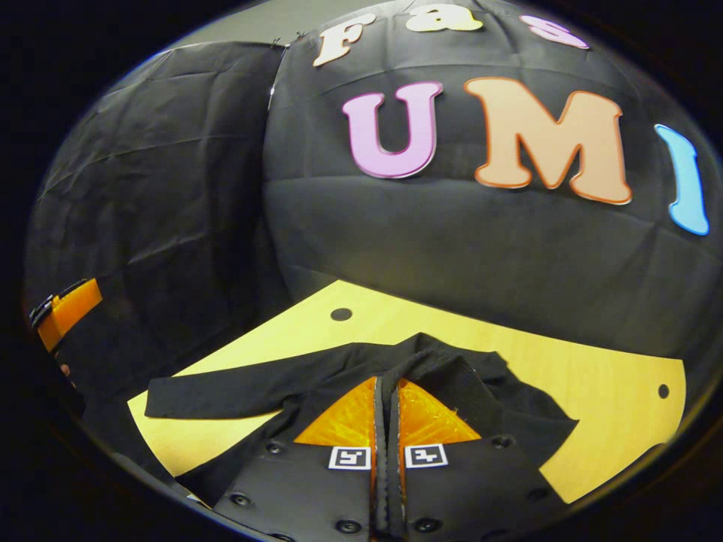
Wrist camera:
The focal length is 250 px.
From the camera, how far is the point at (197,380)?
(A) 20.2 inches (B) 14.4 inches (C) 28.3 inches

(B)

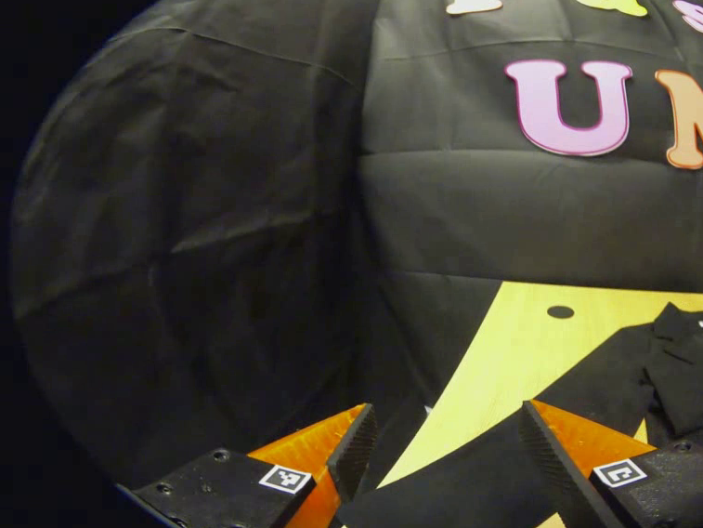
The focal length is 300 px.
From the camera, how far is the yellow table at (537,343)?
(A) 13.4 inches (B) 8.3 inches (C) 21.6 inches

(A)

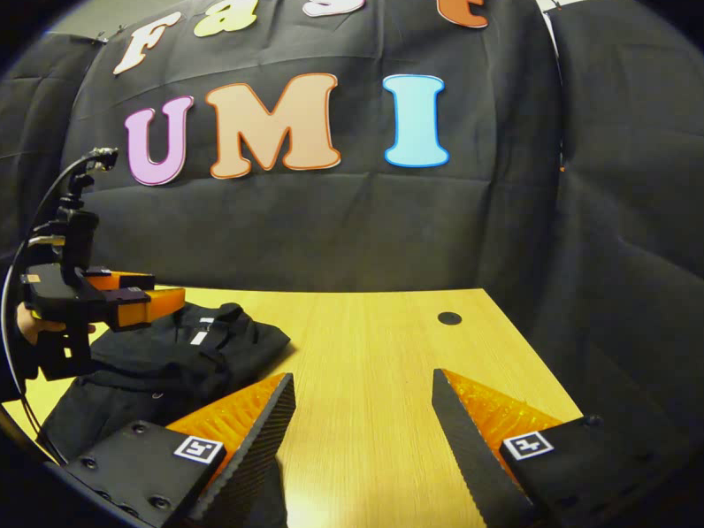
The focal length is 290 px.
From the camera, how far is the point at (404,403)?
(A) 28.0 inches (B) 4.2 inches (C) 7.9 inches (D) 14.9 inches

(D)

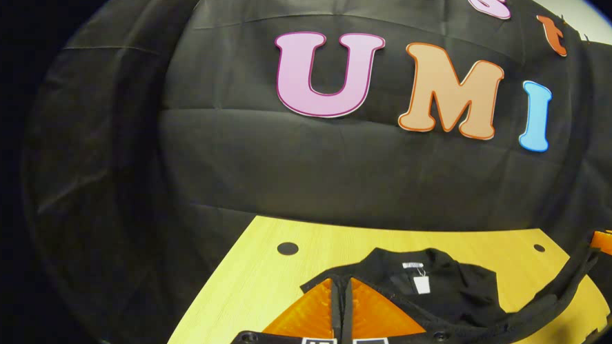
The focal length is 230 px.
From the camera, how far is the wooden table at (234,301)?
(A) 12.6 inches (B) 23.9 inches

(A)

